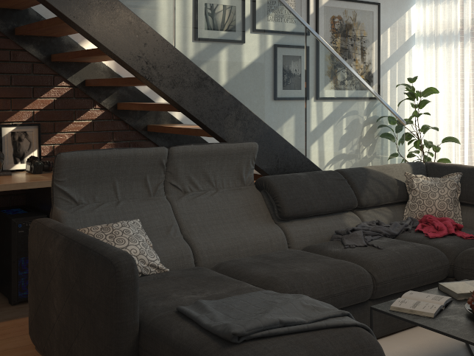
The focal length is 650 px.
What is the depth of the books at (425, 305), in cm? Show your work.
Opposite edges: (390, 310), (452, 299)
Physical size ≈ 28.0 cm
Apparent size = √((452 − 390)² + (310 − 299)²) = 63 px
Distance = focal length × physical size / apparent size = 650 × 28.0 / 63 = 288.9 cm
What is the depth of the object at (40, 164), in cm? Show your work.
Opposite edges: (25, 164), (52, 164)
Physical size ≈ 18.5 cm
Apparent size = 52 − 25 = 27 px
Distance = focal length × physical size / apparent size = 650 × 18.5 / 27 = 445.4 cm
